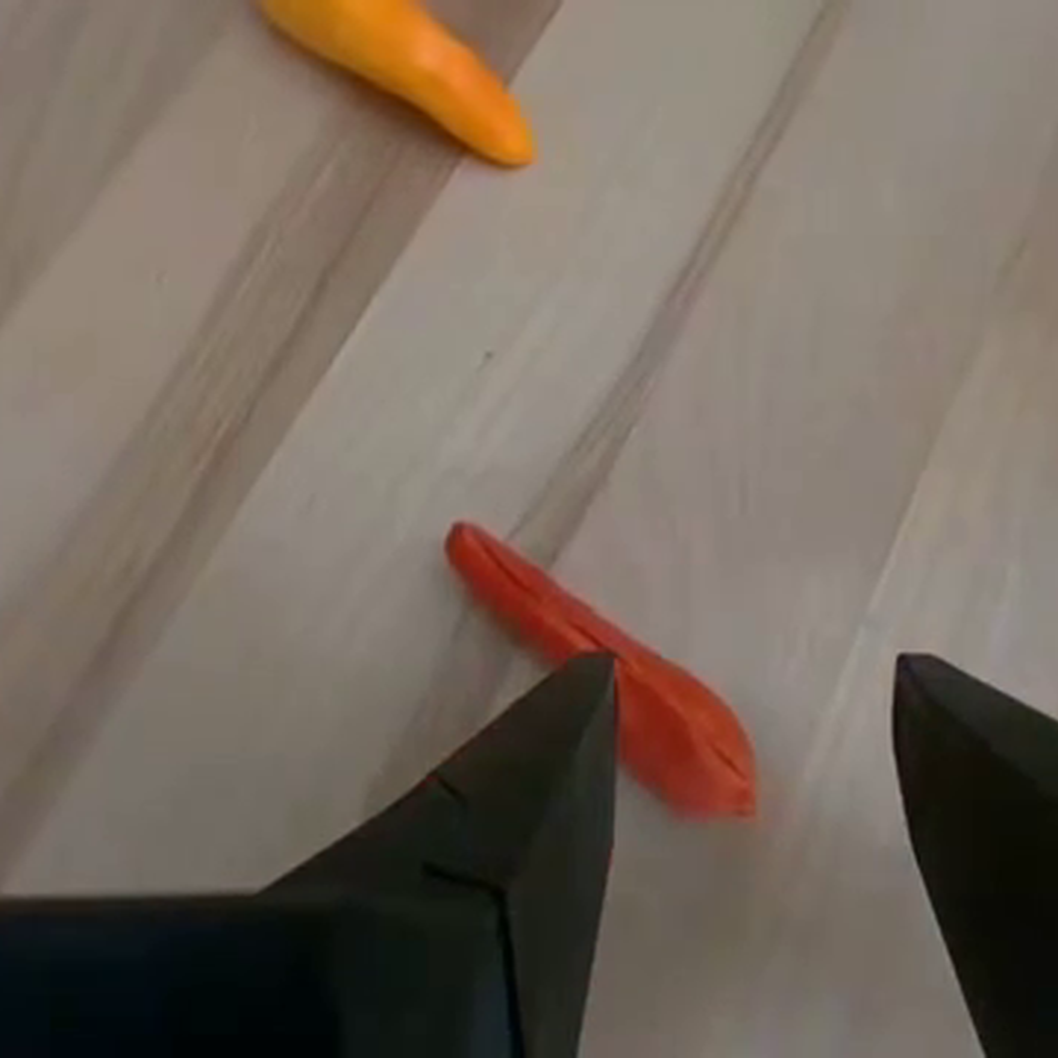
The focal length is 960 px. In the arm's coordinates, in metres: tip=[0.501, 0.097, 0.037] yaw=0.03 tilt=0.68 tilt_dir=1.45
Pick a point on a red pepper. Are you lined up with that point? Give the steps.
Red pepper: pixel (680, 733)
Spot straight below the gripper: (719, 723)
Offset right in the picture ≈ -0.005 m
Offset up in the picture ≈ -0.002 m
Picture right, in the arm's axes = (cos(yaw), sin(yaw)) = (cos(0.03), sin(0.03)) = (1.000, 0.030)
Picture up, in the arm's axes = (-sin(yaw), cos(yaw)) = (-0.030, 1.000)
Move = offset right × picture right + offset up × picture up = -0.005 × (1.000, 0.030) + (-0.002) × (-0.030, 1.000) = (-0.005, -0.002) m
Goal = tip + move = (0.501, 0.097) + (-0.005, -0.002) = (0.496, 0.095) m
Length of the move = √((-0.005)² + (-0.002)²) = 0.005 m
Lined up (within 0.02 m)? 0.005 < 0.02, so yes
